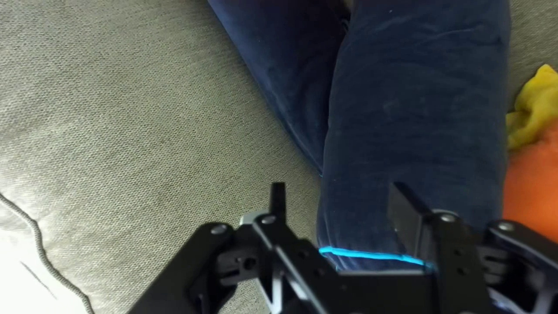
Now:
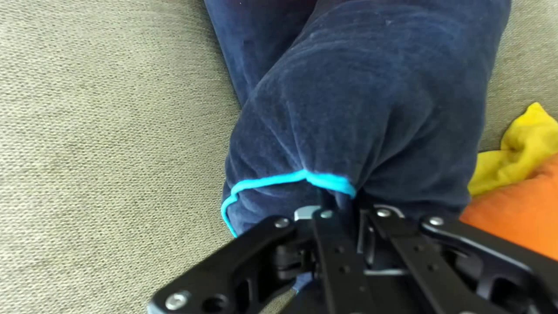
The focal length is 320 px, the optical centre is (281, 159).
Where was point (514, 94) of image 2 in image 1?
[522, 60]
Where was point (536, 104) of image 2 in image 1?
[545, 65]
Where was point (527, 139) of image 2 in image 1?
[534, 104]
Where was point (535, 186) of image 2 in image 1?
[533, 152]
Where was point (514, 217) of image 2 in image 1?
[514, 182]
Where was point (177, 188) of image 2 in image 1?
[239, 196]
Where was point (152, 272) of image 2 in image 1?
hidden
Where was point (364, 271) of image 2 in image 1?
on the gripper
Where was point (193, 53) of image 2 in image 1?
[230, 85]
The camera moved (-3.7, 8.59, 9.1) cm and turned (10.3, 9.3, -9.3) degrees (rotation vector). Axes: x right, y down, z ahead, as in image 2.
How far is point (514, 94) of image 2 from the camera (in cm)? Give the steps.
In image 1: (522, 60)
Lens distortion: small
Without the rotation = (522, 60) rotated by (-10.3, -9.3, 9.3) degrees = (451, 158)
Shift in y = 158 - 94 = 64 px
Pixels from centre = 158 - 159 = -1 px
Depth = (focal length · move down - pixels from centre · move ahead) / shift = (320 · 8.59 - (-1) · 9.1) / 64 = (2748.8 - (-9.1)) / 64 = 2757.9 / 64 = 43.1 cm
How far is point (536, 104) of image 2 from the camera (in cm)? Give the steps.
In image 1: (545, 65)
Lens distortion: small
Without the rotation = (545, 65) rotated by (-10.3, -9.3, 9.3) degrees = (468, 165)
Shift in x = 468 - 536 = -68 px
Pixels from centre = 468 - 281 = 187 px
Depth = (focal length · move right - pixels from centre · move ahead) / shift = (320 · (-3.7) - 187 · 9.1) / (-68) = (-1184 - 1701.7) / (-68) = -2885.7 / (-68) = 42.4 cm
